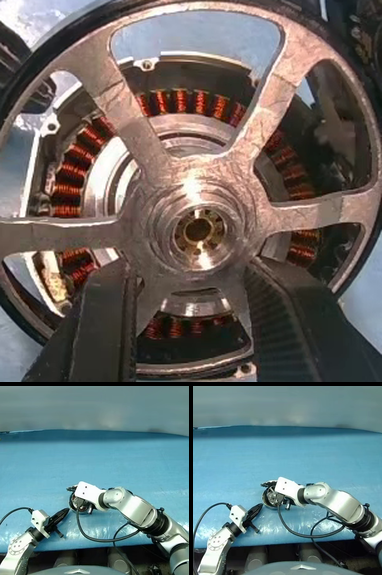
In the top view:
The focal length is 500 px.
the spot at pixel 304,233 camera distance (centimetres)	12.0
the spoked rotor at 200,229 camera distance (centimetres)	9.7
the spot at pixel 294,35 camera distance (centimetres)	9.4
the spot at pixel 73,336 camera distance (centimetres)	7.1
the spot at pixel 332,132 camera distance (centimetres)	11.8
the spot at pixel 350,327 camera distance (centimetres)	7.5
